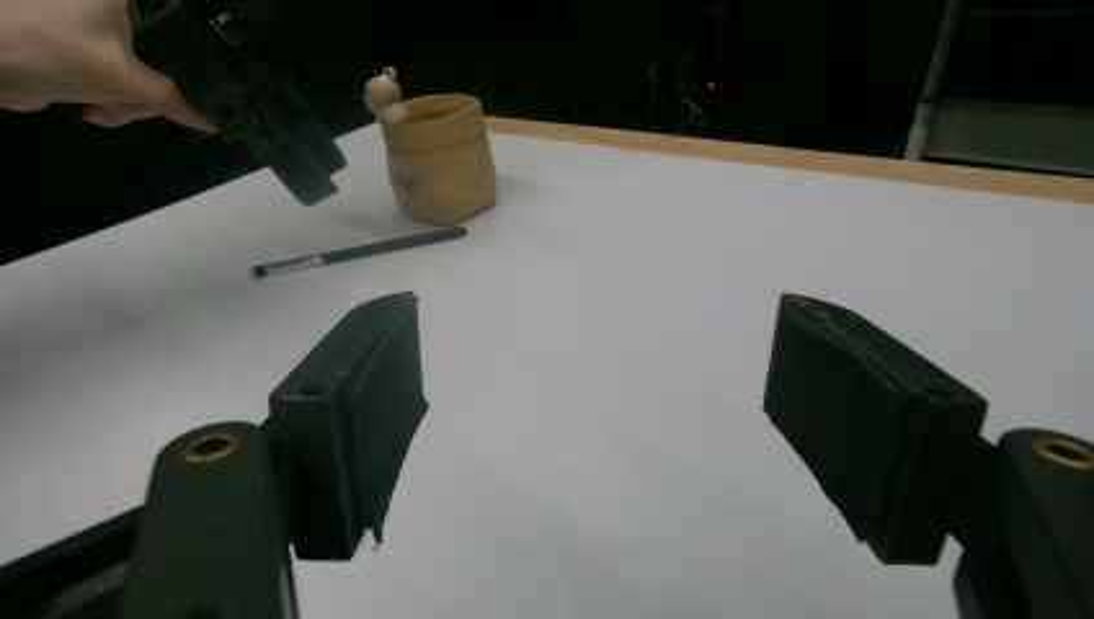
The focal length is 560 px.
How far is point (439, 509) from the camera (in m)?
0.21
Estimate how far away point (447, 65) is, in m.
1.13
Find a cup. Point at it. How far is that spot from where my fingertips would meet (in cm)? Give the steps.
Where the fingertips would meet: pixel (590, 342), depth ≈ 11.2 cm
Cup: pixel (442, 174), depth ≈ 39.1 cm
Forward = object depth − fingertip depth = 39.1 − 11.2 = 27.9 cm
Right of the fingertips ≈ -8.1 cm
Down from the fingertips ≈ -10.1 cm
Distance = √(forward² + right² + down²) = √(27.9² + (-8.1)² + (-10.1)²) = 30.8 cm
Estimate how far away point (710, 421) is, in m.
0.23
